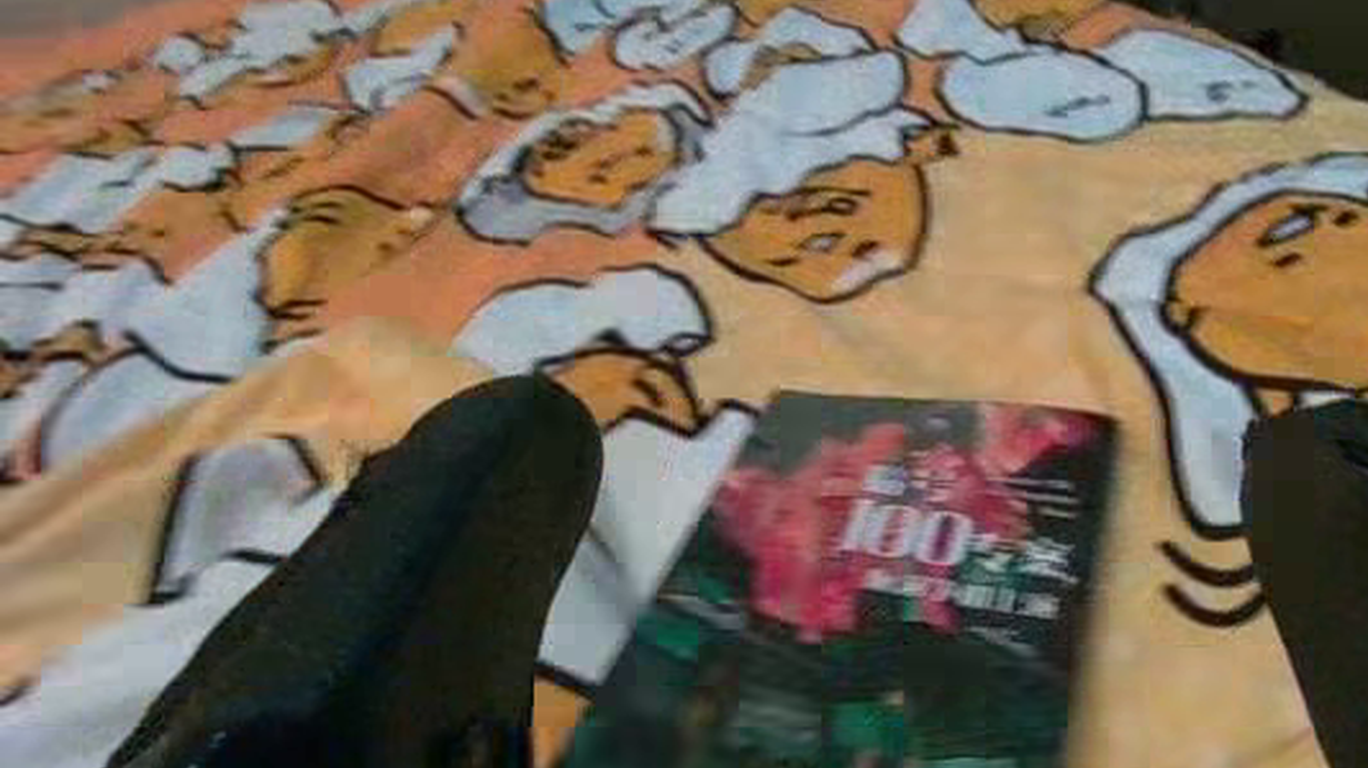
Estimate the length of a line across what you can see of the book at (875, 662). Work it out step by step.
Physical size ≈ 13.1 cm
Opposite edges: (647, 611), (1070, 707)
Size in the image = √((1070 − 647)² + (707 − 611)²) = 434 px
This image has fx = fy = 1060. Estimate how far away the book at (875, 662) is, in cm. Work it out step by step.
Distance from the camera = focal length × physical size / size in the image = 1060 × 13.1 / 434 = 32.0 cm
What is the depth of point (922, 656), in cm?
31.2
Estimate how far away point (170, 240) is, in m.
0.66
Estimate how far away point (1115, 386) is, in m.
0.39
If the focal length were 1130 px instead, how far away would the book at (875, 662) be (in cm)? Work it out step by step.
Distance from the camera = focal length × physical size / size in the image = 1130 × 13.1 / 434 = 34.1 cm
